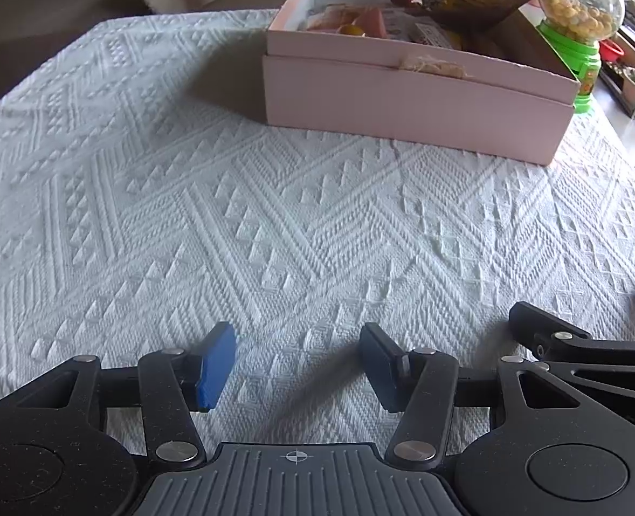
From the green candy dispenser seen at (577, 15) to the white tablecloth seen at (185, 204) it is 34.2 cm.
The pink box seen at (412, 108) lies at a distance from the surface at (195, 128) of about 14.4 cm.
Measured from the camera, the green candy dispenser seen at (577, 15) is 24.1 cm away.
